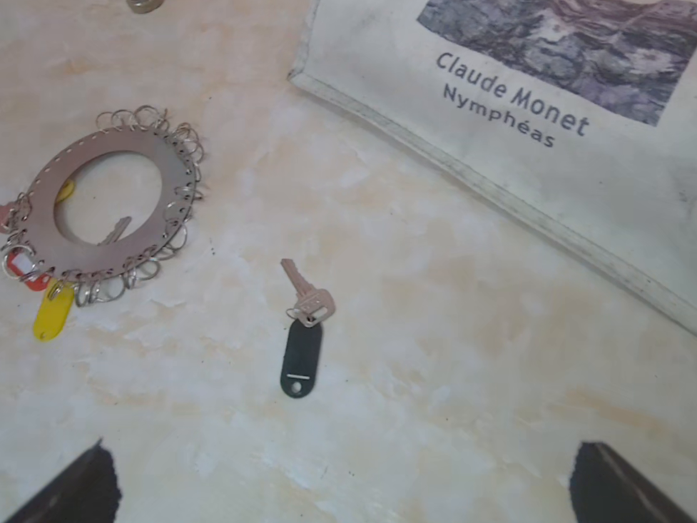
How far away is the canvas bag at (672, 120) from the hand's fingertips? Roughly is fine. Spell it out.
two hundred sixty-nine millimetres
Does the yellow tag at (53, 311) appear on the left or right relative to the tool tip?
left
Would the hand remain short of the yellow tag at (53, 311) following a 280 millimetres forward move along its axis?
no
